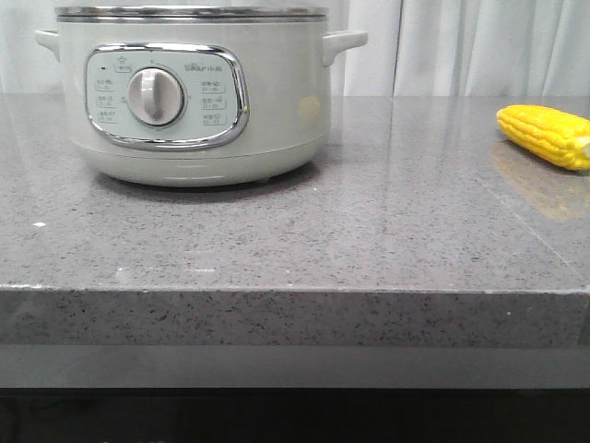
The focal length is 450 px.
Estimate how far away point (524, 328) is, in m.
0.259
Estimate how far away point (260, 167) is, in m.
0.364
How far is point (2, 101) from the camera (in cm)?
85.4
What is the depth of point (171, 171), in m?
0.346
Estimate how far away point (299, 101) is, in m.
0.367
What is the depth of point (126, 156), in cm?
34.8
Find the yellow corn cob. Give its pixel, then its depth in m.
(556, 137), 0.418 m
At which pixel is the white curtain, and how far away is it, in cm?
(411, 48), 80.1 cm
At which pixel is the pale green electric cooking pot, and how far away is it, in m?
(160, 96), 0.316 m
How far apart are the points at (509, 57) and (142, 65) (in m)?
0.713
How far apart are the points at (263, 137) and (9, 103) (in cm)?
73.2
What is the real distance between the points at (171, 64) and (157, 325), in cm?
17.7
